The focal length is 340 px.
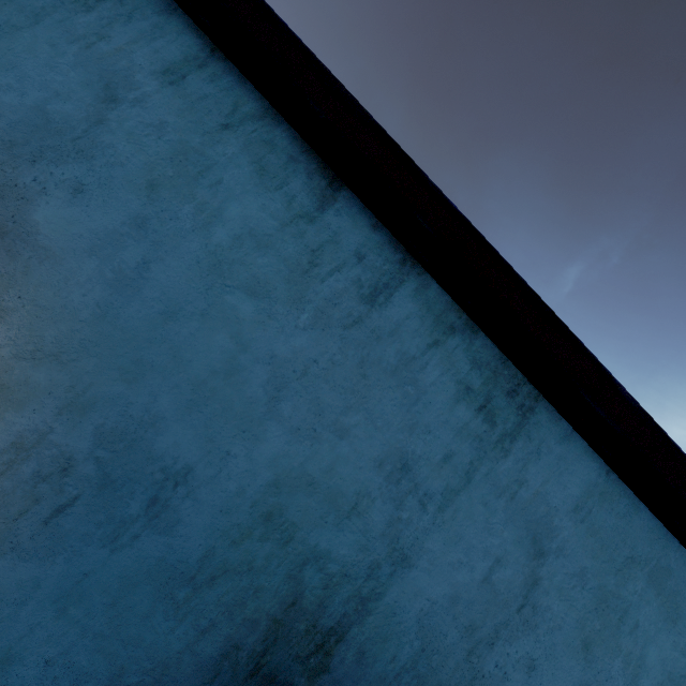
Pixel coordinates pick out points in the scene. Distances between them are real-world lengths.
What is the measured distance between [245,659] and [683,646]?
1795 mm

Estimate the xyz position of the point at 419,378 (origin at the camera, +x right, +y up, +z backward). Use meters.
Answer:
(0.32, -0.15, -1.41)

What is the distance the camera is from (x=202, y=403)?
1.25m

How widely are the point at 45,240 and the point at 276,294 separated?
2.75 ft

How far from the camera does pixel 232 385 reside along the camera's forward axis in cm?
128

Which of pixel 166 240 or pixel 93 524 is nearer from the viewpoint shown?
pixel 93 524

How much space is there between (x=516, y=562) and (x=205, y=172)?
200cm

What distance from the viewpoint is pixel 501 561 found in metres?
1.36

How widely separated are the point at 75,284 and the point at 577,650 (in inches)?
93.5

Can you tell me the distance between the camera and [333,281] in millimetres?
1410

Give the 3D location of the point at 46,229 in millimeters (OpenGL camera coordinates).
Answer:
(-1076, 410, -1245)

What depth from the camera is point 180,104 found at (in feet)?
4.61

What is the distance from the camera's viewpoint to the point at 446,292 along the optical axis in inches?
58.6

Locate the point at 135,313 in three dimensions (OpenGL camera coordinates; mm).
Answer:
(-760, 108, -1257)

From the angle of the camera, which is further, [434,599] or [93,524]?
[434,599]

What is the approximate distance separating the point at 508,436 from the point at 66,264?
1.84 meters

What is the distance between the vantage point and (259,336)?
4.34ft

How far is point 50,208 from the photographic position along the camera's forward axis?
4.13ft

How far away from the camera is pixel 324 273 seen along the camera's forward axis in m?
1.41

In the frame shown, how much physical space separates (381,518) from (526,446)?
0.69 m

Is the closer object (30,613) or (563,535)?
(30,613)
